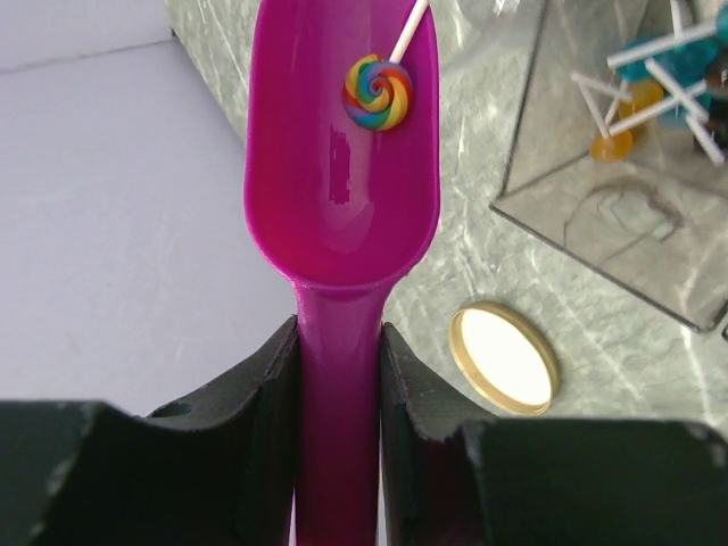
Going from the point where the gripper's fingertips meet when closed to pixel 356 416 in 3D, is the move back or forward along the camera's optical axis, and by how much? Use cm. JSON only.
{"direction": "back", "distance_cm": 3.2}

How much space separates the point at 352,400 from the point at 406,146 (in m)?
0.08

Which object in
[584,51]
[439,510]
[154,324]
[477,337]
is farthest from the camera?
[154,324]

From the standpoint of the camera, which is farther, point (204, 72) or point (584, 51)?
point (204, 72)

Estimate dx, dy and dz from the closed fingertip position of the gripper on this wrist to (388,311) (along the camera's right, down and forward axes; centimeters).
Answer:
(3.0, 1.5, 27.0)

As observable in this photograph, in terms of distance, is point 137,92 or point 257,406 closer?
point 257,406

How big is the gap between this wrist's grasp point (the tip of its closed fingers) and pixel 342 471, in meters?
0.05

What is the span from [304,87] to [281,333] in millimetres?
81

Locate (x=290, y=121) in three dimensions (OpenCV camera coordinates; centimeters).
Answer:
(-2.3, -5.0, 14.5)

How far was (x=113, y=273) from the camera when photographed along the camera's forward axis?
48.0 centimetres

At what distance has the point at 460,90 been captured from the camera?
23.5 centimetres

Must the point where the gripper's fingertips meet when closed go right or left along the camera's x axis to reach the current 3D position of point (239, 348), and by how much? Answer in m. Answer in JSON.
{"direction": "left", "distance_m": 0.133}

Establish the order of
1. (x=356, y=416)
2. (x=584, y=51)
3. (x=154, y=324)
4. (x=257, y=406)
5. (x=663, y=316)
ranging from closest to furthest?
(x=257, y=406), (x=356, y=416), (x=584, y=51), (x=663, y=316), (x=154, y=324)

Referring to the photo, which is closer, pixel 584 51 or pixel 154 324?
pixel 584 51

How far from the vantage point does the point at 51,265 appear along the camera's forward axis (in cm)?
46.2

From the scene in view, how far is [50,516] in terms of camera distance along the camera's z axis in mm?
30

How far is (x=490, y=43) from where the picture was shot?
0.21 metres

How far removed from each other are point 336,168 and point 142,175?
454 millimetres

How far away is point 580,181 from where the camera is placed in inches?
6.78

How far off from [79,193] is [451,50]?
0.45 meters

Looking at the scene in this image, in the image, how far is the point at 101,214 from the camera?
1.615 feet

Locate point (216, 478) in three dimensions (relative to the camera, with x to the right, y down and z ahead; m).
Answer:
(-0.018, 0.025, 0.054)

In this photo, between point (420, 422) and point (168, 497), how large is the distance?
0.119ft

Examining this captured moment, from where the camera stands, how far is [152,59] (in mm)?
565

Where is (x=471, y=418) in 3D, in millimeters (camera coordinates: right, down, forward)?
(18, 23, 73)

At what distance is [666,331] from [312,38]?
0.20 metres

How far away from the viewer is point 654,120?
16.8cm
